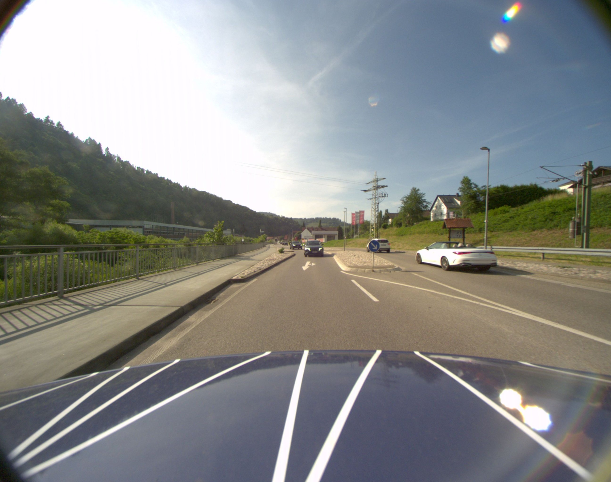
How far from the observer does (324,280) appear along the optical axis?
8.71 m

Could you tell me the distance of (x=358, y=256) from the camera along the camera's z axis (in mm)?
16999

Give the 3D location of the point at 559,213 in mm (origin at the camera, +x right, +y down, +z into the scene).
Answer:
(31105, -3633, 26361)

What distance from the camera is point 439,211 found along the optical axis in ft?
239

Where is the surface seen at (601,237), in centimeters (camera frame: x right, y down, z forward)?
(2729, -55, 1988)

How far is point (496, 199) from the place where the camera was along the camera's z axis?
5063cm

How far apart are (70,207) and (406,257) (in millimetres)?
96541

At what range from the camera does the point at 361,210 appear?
52192 millimetres

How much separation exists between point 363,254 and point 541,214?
88.3ft

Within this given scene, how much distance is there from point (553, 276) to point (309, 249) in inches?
608

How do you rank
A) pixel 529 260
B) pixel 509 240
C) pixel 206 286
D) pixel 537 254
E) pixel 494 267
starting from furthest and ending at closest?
pixel 509 240 → pixel 537 254 → pixel 529 260 → pixel 494 267 → pixel 206 286

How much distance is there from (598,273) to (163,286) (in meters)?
16.0

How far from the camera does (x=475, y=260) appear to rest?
8.26 metres

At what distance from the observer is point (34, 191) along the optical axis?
53.3 m

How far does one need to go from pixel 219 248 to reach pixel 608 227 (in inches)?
1408

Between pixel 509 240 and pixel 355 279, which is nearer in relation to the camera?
pixel 355 279

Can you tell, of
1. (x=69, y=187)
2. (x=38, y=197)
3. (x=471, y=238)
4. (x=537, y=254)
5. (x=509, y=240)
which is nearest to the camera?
(x=537, y=254)

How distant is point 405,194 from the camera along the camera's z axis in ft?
258

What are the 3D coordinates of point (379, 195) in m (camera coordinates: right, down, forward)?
(13.53, -8.94, 40.03)

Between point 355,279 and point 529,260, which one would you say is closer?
point 355,279

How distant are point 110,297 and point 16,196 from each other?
78659 mm

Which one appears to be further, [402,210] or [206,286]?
[402,210]

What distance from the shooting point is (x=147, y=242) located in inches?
2081
